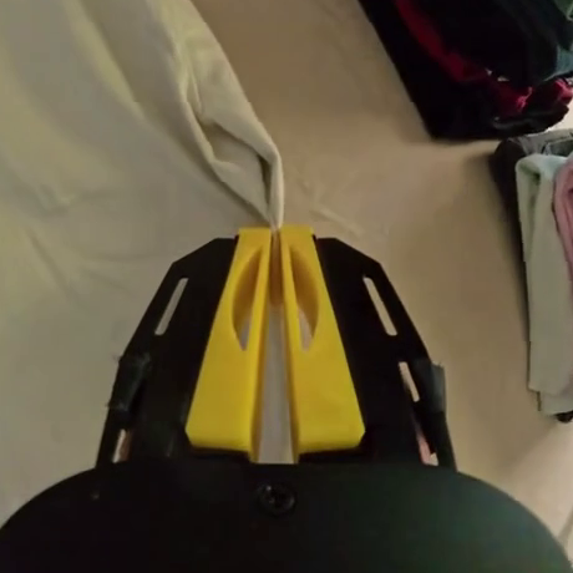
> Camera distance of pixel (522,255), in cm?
Approximately 35.1 cm
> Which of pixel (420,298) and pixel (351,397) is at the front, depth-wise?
Pixel (351,397)
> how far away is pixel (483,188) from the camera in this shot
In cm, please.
Approximately 33.8 cm
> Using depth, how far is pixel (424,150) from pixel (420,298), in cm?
Approximately 14.6 cm
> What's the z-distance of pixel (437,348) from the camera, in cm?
Approximately 30.0 cm
